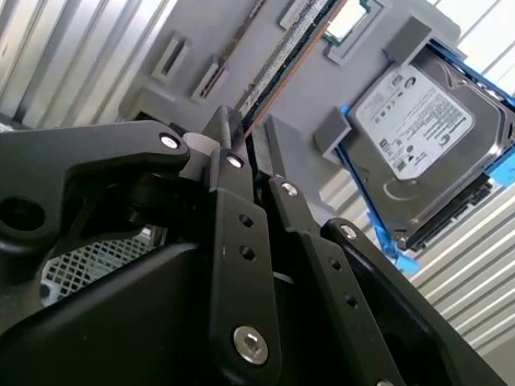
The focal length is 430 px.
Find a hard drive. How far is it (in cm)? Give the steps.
Location: (431, 129)
Edges: (372, 204), (479, 85)
Span in pixels = sqrt((479 - 372)**2 + (204 - 85)**2) = 160 px
Actual span ~ 10.0 cm
Depth = focal length * actual span / span in pixels = 430 * 10.0 / 160 = 26.9 cm
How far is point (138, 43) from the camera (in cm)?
35.2
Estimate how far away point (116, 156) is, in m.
0.091
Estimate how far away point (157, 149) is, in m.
0.101
